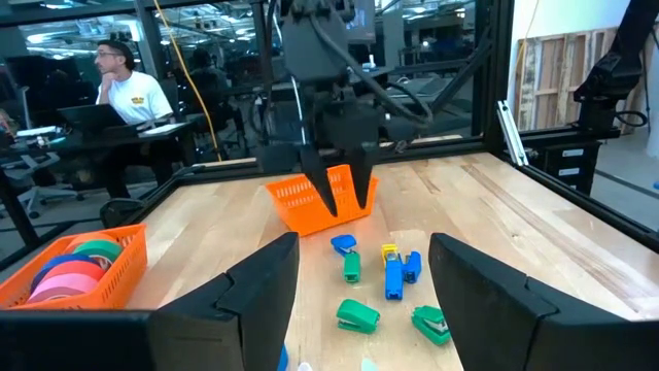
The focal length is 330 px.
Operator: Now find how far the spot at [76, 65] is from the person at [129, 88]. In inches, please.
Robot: ~66 inches
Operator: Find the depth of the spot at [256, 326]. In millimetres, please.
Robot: ~67 millimetres
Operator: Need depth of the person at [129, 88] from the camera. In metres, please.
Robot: ~2.09 metres
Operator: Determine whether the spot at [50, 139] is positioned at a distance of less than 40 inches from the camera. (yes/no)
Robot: no
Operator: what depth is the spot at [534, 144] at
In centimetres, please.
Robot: ~76 centimetres
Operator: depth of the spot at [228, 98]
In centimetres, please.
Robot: ~284 centimetres
